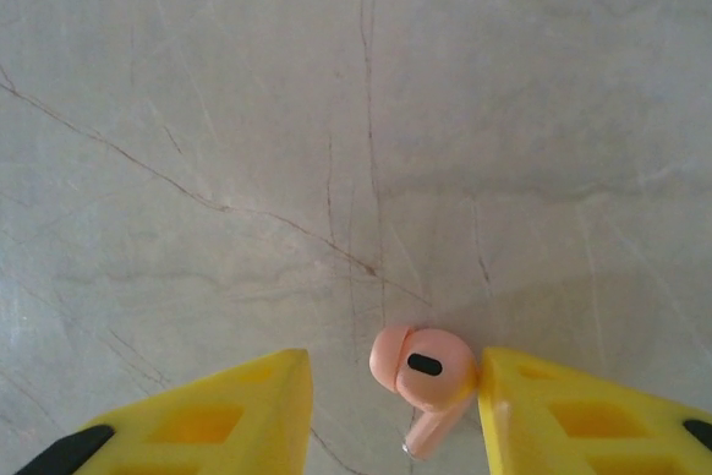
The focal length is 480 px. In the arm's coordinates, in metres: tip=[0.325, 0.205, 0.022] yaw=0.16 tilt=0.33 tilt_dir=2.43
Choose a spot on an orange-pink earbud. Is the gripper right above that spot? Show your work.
Orange-pink earbud: pixel (425, 365)
Going straight down, the gripper lands at: (397, 362)
Error right in the image ≈ 0.005 m
Error up in the image ≈ 0.000 m
Image right, in the arm's axes = (cos(yaw), sin(yaw)) = (cos(0.16), sin(0.16)) = (0.987, 0.159)
Image up, in the arm's axes = (-sin(yaw), cos(yaw)) = (-0.159, 0.987)
Move = error right * image right + error up * image up = 0.005 * (0.987, 0.159) + 0.000 * (-0.159, 0.987) = (0.005, 0.001) m
New position = tip + move = (0.325, 0.205) + (0.005, 0.001) = (0.330, 0.206) m
Length of the move = sqrt(0.005^2 + 0.001^2) = 0.005 m
Lined up (within 0.02 m)? 0.005 < 0.02, so yes
